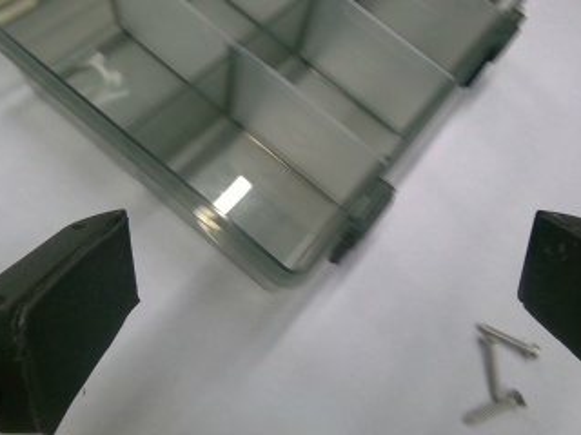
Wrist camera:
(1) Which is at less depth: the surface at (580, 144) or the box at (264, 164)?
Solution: the box at (264, 164)
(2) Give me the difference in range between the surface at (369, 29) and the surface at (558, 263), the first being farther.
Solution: approximately 7.3 cm
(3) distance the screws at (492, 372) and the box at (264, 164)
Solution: approximately 12.4 cm
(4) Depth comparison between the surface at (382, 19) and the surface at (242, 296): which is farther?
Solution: the surface at (382, 19)
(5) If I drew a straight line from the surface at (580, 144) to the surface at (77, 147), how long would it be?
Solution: approximately 24.5 cm
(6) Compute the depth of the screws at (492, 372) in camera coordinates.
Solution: approximately 15.7 cm
